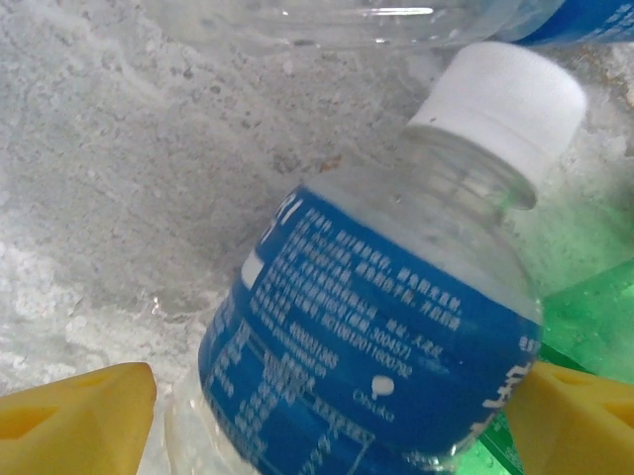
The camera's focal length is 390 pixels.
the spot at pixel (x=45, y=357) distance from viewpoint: 123 millimetres.
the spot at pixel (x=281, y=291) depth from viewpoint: 72 millimetres.
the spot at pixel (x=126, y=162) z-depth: 110 millimetres.
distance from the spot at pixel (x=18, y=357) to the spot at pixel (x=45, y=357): 8 millimetres.
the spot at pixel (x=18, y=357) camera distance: 123 millimetres.
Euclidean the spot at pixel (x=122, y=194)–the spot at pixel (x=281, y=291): 69 millimetres.
